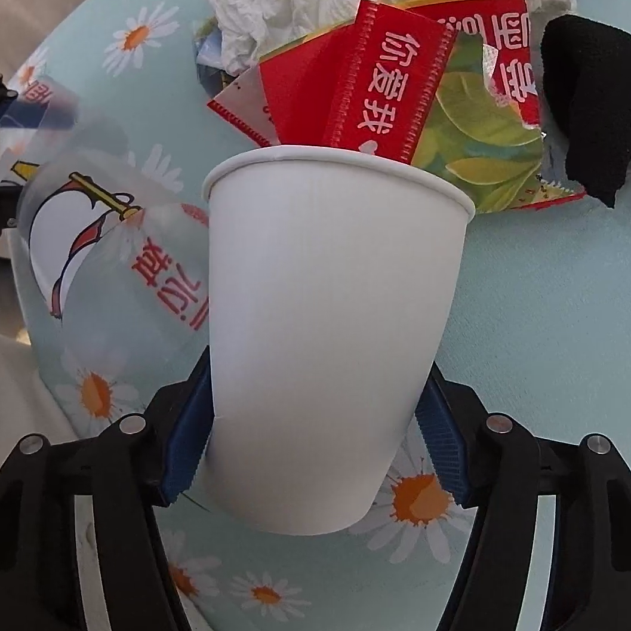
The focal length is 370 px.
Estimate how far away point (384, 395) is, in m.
0.082
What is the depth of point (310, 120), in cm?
9.3
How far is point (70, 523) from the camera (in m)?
0.053
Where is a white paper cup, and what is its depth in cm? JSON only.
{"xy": [336, 250], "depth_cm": 7.4}
